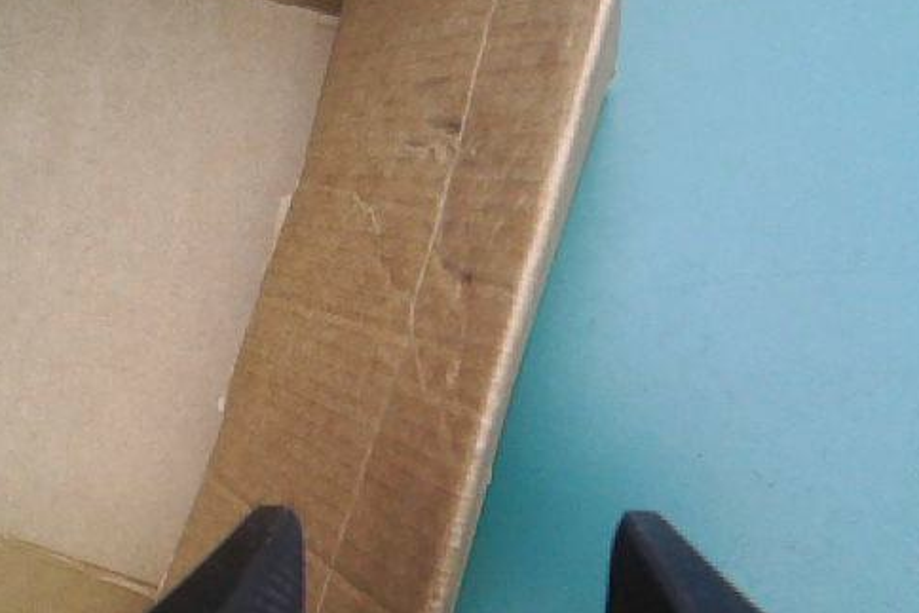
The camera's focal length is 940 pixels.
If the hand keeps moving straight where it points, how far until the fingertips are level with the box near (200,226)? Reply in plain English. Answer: The axial distance from the jaws to the box is 16.5 cm.
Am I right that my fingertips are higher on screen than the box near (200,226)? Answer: No.
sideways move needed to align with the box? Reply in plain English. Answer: To be in line with the box, the fingertips should slide 7.3 cm left.
